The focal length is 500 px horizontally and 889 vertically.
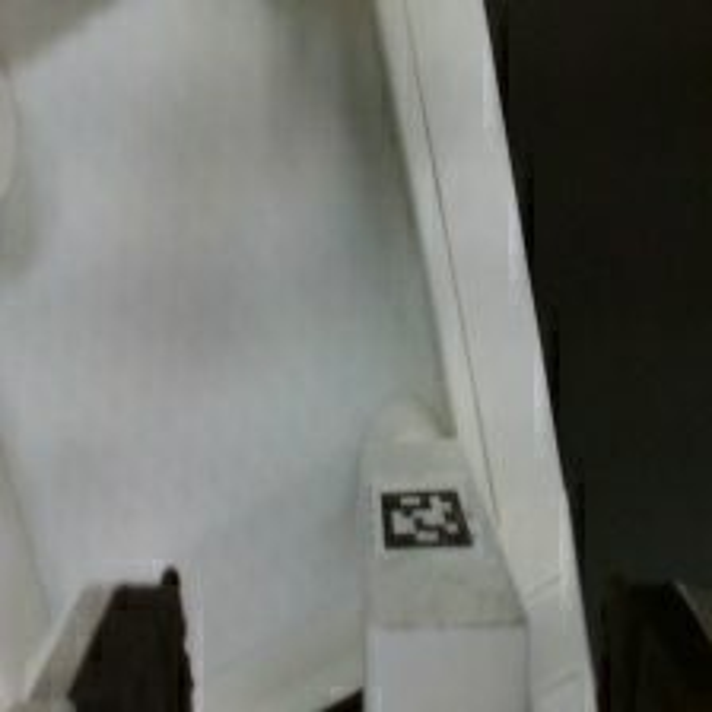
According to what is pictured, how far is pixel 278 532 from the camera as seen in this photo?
0.610 feet

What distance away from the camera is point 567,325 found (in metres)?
0.178

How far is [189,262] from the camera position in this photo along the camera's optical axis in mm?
175

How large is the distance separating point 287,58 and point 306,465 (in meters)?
0.080

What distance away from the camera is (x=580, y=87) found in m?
0.169

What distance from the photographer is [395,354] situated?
0.178 meters

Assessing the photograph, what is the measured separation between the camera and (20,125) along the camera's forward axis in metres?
0.168

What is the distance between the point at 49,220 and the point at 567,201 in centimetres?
17.7

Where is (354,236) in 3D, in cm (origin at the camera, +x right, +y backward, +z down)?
(-0.2, -17.4, -2.2)

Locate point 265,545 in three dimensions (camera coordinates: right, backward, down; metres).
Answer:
(-0.036, -0.186, 0.041)

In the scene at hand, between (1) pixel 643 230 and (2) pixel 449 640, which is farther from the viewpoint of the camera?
(1) pixel 643 230

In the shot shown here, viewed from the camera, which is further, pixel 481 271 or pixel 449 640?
pixel 481 271

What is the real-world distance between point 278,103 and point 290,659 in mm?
109

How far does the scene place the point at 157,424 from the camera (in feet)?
0.594

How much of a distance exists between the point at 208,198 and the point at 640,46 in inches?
5.82

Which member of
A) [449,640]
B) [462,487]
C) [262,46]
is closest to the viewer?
[449,640]

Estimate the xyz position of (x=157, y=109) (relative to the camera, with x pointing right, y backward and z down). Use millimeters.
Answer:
(-68, -168, -45)

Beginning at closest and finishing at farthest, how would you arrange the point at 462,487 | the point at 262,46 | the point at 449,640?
the point at 449,640 < the point at 462,487 < the point at 262,46

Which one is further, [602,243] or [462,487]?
[602,243]

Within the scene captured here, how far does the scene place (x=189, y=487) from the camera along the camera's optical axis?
184 mm

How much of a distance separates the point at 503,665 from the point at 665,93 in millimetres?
134

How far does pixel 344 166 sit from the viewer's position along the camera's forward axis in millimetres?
171

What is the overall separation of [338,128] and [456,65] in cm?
4.4
